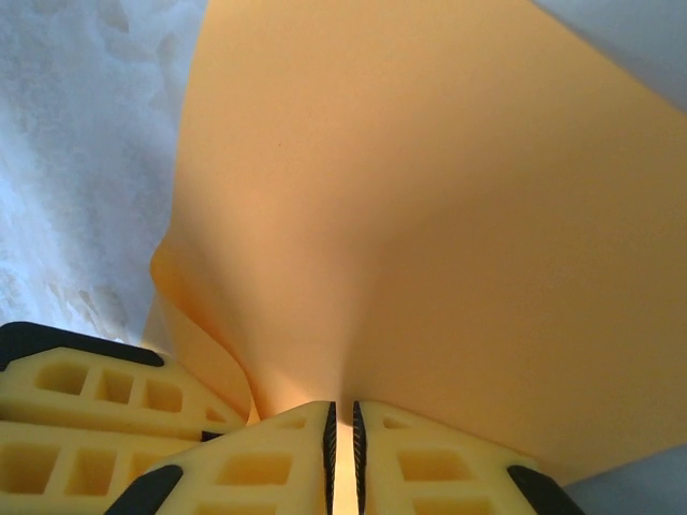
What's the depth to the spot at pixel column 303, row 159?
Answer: 8 cm.
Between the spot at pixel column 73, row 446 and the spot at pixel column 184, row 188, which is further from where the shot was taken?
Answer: The spot at pixel column 184, row 188.
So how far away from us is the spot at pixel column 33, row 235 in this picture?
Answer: 19 cm.
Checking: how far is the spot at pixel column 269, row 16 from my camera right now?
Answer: 7 cm.
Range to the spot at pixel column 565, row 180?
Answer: 5 cm.
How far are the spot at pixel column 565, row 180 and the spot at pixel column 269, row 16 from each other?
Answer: 6 cm.
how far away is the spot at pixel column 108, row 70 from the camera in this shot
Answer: 11 cm.
